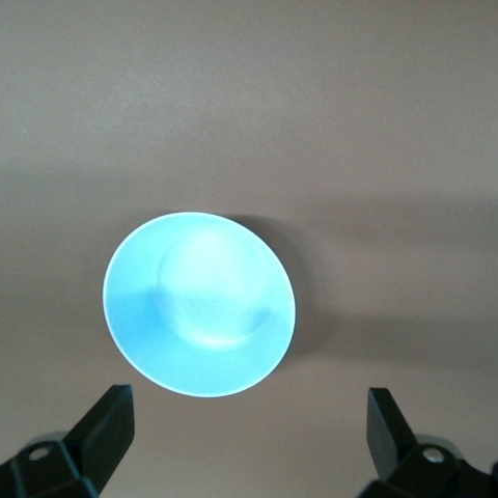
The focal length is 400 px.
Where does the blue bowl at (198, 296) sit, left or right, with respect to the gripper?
Left
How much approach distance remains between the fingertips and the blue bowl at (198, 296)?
124 millimeters
